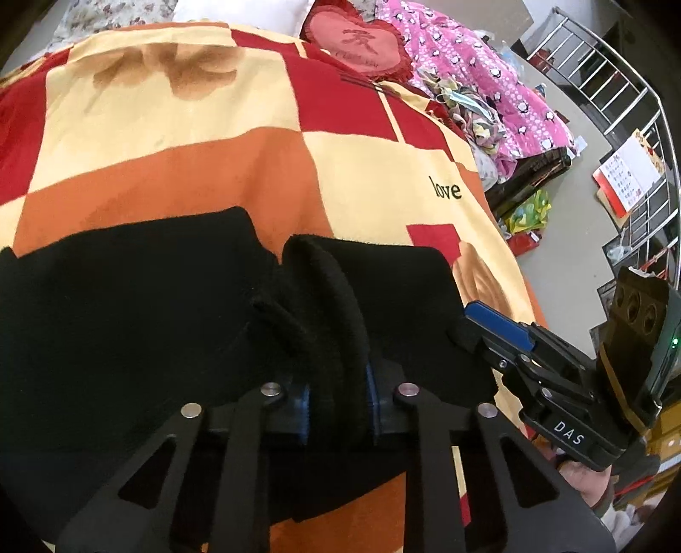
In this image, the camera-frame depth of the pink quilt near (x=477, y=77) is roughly 72 centimetres.
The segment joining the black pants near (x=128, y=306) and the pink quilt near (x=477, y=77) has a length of 124 centimetres.
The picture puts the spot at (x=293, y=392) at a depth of 8 centimetres.
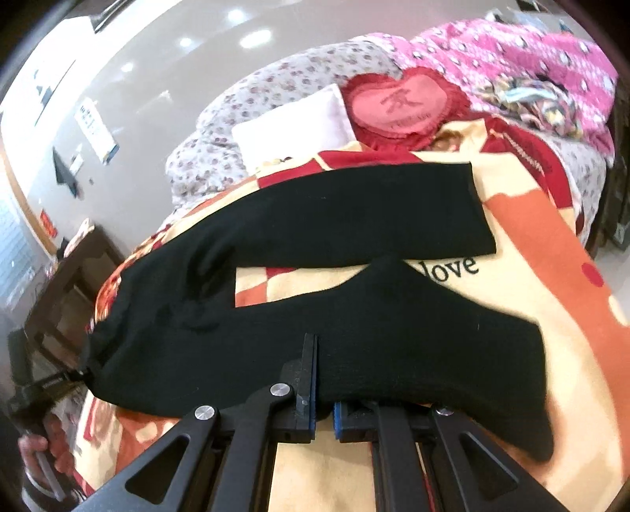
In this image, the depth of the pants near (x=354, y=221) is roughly 23 centimetres.
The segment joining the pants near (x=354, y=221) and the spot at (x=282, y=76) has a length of 85 centimetres.
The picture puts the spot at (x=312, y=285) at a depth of 23 centimetres.
